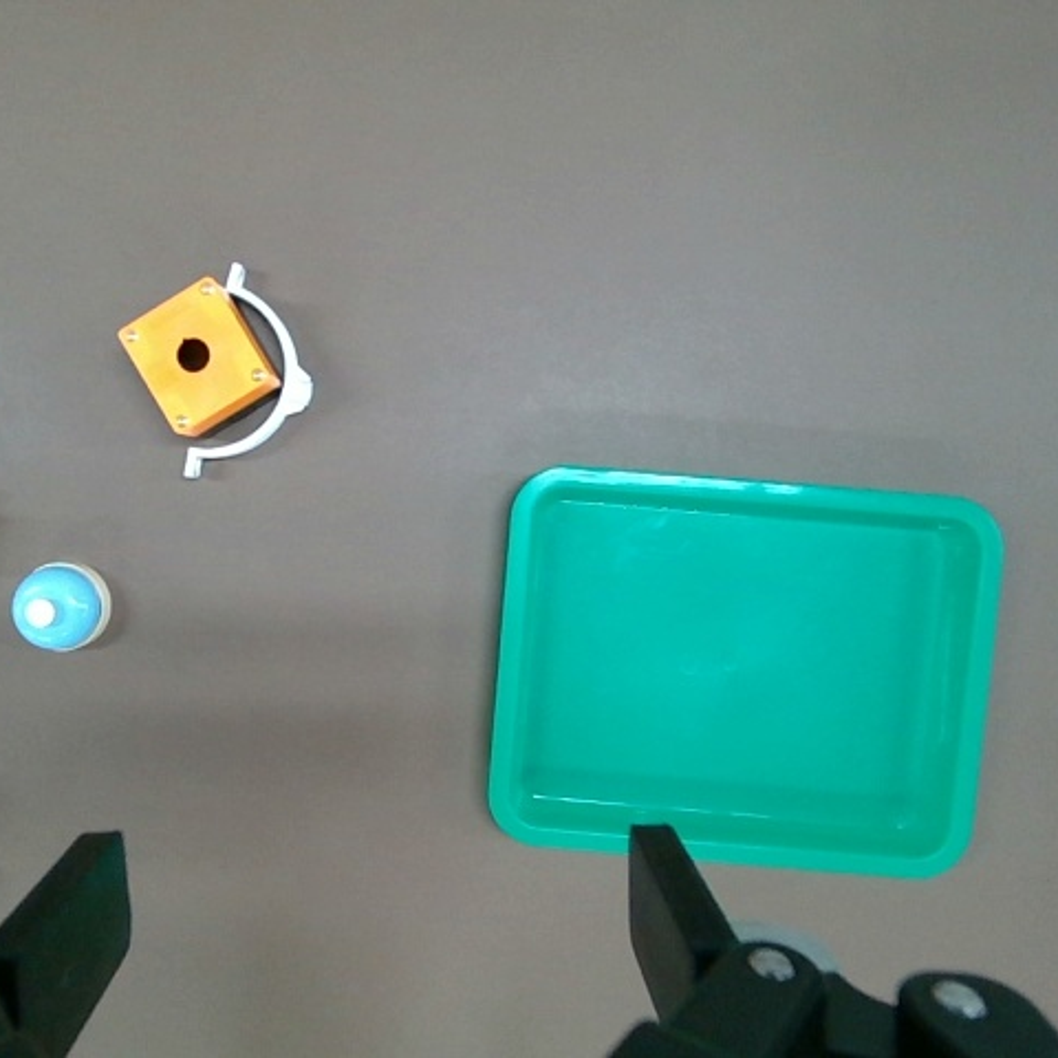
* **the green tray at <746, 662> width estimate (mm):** 328
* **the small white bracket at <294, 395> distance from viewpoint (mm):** 591
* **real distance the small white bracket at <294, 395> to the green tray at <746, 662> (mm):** 368
